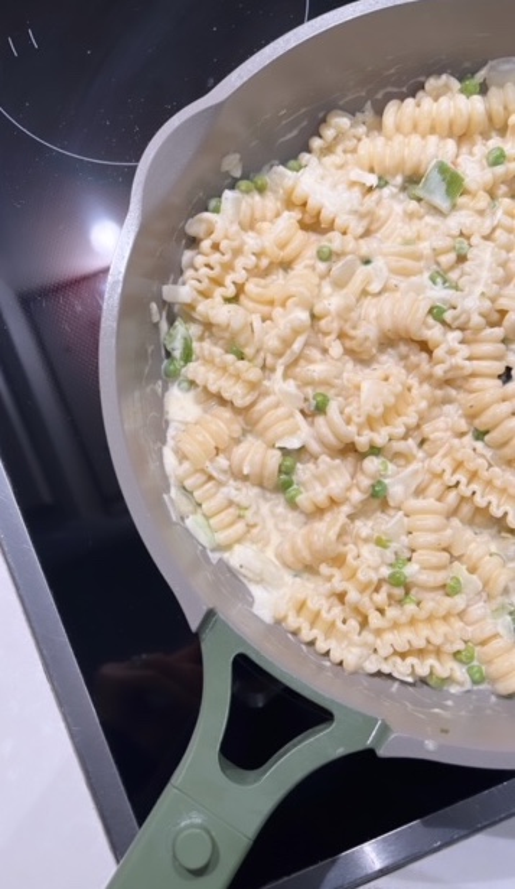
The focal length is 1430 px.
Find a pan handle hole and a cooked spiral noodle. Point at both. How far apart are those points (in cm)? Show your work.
Pan handle hole: at (264, 716), depth ~ 51.0 cm
Cooked spiral noodle: at (442, 116), depth ~ 52.2 cm
Offset in the image plane ~ 22.6 cm
Depth offset = 52.2 - 51.0 = 1.2 cm
Total distance = sqrt(offset in the image plane**2 + depth offset**2) = sqrt(22.6**2 + 1.2**2) = 22.6 cm
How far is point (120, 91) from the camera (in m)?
0.547
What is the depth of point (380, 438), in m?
0.508
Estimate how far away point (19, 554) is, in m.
0.517
